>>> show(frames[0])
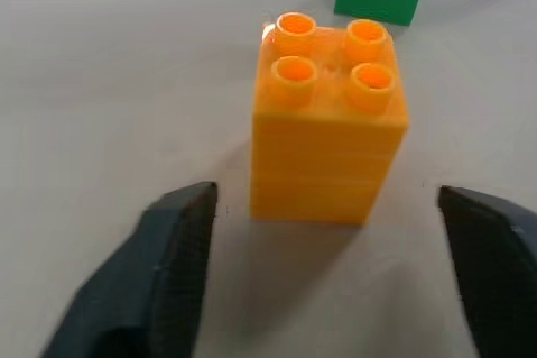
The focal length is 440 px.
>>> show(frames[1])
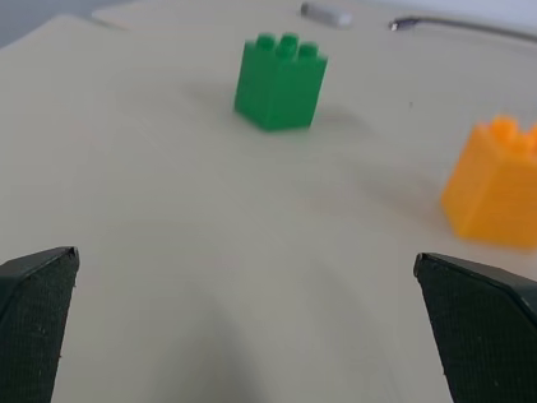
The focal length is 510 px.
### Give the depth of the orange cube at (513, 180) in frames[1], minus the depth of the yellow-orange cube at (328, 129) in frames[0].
0.113 m

